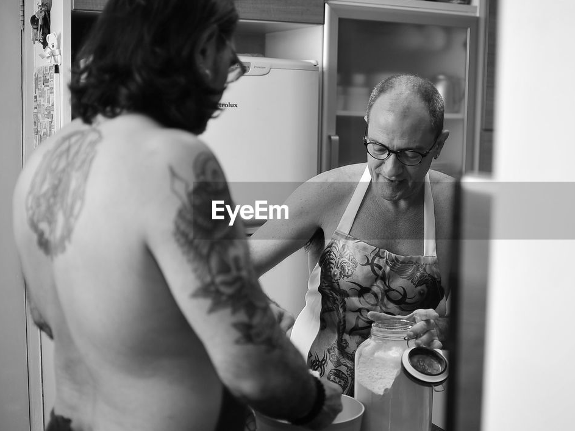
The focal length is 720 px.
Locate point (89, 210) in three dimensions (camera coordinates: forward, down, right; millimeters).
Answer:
(886, -6, -240)

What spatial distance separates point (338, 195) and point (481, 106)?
4.37 feet

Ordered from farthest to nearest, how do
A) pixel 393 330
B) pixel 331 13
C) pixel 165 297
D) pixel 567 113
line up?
1. pixel 331 13
2. pixel 393 330
3. pixel 165 297
4. pixel 567 113

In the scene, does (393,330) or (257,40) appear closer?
(393,330)

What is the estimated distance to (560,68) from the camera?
38 cm

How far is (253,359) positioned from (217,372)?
5 centimetres

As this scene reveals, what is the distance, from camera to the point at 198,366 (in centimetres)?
94

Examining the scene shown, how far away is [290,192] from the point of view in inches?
106

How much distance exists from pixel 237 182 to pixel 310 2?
0.70 m

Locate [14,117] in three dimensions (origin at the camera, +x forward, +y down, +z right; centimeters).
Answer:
(272, -37, -102)

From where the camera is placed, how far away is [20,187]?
3.40 ft

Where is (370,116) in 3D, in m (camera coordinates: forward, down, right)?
(1.65, -0.23, 0.19)

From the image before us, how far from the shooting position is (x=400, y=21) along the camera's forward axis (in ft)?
9.02

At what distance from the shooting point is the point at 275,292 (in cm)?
261

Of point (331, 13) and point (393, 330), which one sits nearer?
point (393, 330)

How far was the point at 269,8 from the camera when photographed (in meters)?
2.53

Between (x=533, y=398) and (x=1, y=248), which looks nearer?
(x=533, y=398)

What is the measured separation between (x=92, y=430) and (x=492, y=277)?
0.70m

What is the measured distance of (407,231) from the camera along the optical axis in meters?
1.77

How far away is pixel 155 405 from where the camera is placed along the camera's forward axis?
911mm

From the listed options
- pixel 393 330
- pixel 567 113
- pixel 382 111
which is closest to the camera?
pixel 567 113

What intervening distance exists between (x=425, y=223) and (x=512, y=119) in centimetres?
137

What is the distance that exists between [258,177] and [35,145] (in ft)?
2.68
